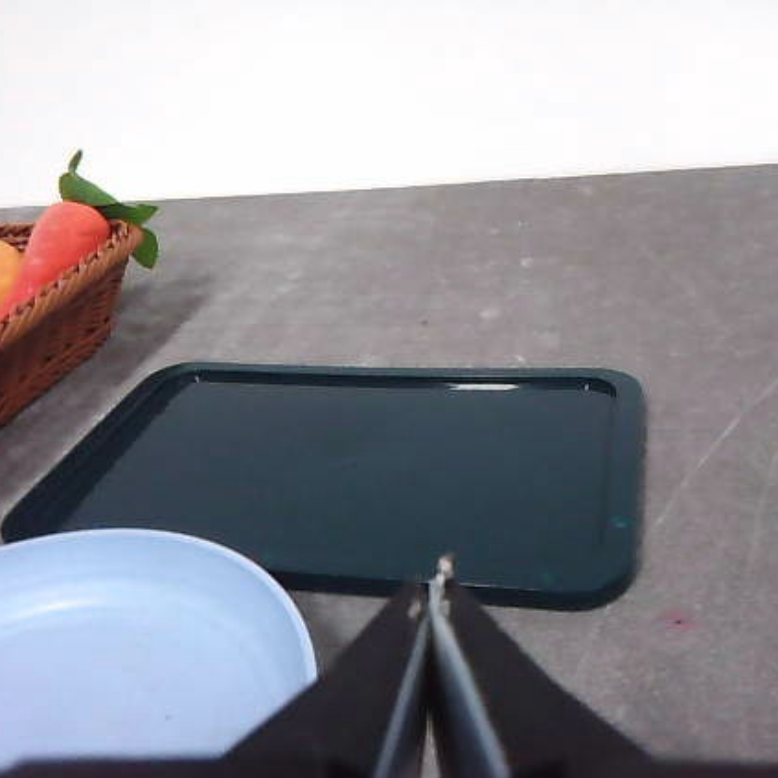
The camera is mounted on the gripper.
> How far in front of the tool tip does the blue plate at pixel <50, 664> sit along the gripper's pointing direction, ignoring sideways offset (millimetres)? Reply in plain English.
Along where the gripper points, the separation between its tips and the blue plate at pixel <50, 664> is 148 millimetres.
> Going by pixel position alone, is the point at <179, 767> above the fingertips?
No.
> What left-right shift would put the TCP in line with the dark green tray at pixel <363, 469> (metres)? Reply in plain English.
The lateral shift required before the jaws line up with the dark green tray at pixel <363, 469> is 0.031 metres left.
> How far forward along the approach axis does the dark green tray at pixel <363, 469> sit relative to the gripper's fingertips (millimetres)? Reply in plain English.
The remaining forward travel before the fingers are even with the dark green tray at pixel <363, 469> is 244 millimetres.
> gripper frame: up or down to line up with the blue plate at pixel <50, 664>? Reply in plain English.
For pointing at the blue plate at pixel <50, 664>, the required vertical shift in the end effector's frame is down.
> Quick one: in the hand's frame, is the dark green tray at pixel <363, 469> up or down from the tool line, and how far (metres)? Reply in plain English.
The TCP, moving up or down in the end effector's frame to center on the dark green tray at pixel <363, 469>, needs to go 0.078 metres down.
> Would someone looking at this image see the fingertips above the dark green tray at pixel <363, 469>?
No.
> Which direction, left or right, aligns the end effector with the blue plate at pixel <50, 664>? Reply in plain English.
Relative to my fingers, the blue plate at pixel <50, 664> is on my left.
